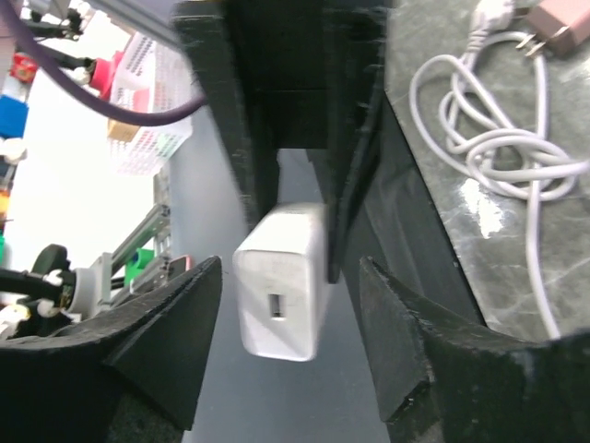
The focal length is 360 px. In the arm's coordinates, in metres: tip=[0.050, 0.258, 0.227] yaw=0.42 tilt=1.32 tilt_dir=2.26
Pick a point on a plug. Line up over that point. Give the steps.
Plug: pixel (278, 295)
Where the gripper would land: (288, 264)
Error right in the picture ≈ -0.003 m
Error up in the picture ≈ -0.013 m
Picture right, in the arm's axes = (cos(yaw), sin(yaw)) = (cos(0.42), sin(0.42)) = (0.913, 0.408)
Picture up, in the arm's axes = (-sin(yaw), cos(yaw)) = (-0.408, 0.913)
Move = error right × picture right + error up × picture up = -0.003 × (0.913, 0.408) + (-0.013) × (-0.408, 0.913) = (0.003, -0.013) m
New position = tip + move = (0.050, 0.258) + (0.003, -0.013) = (0.053, 0.245) m
Distance to move = √(0.003² + (-0.013)²) = 0.013 m
Lined up before the move (within 0.02 m)? 0.013 < 0.02, so yes
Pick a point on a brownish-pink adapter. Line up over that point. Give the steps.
Brownish-pink adapter: pixel (562, 24)
Where the gripper would land: (288, 264)
Error right in the picture ≈ 0.094 m
Error up in the picture ≈ 0.197 m
Picture right, in the arm's axes = (cos(yaw), sin(yaw)) = (cos(0.42), sin(0.42)) = (0.913, 0.408)
Picture up, in the arm's axes = (-sin(yaw), cos(yaw)) = (-0.408, 0.913)
Move = error right × picture right + error up × picture up = 0.094 × (0.913, 0.408) + 0.197 × (-0.408, 0.913) = (0.005, 0.218) m
New position = tip + move = (0.050, 0.258) + (0.005, 0.218) = (0.055, 0.476) m
Distance to move = √(0.005² + 0.218²) = 0.218 m
Lined up before the move (within 0.02 m)? 0.218 ≥ 0.02, so no
